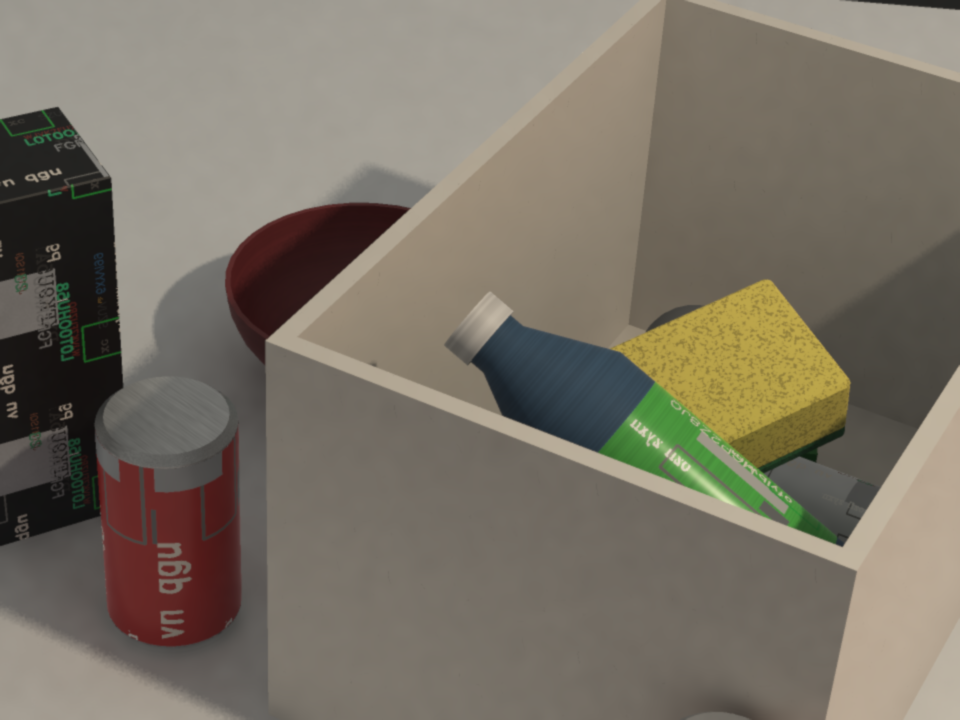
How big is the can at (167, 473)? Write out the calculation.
Physical size ≈ 13.3 cm
Edges: (165, 376), (171, 647)
Apparent size = √((171 - 165)² + (647 - 376)²) = 271 px
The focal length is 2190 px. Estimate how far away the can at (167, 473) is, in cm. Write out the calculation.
Distance = focal length · physical size / apparent size = 2190 · 13.3 / 271 = 107.5 cm
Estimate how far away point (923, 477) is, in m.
0.870
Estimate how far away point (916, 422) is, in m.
1.227
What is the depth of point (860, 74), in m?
1.130
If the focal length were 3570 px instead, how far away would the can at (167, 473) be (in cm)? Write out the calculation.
Distance = focal length · physical size / apparent size = 3570 · 13.3 / 271 = 175.2 cm
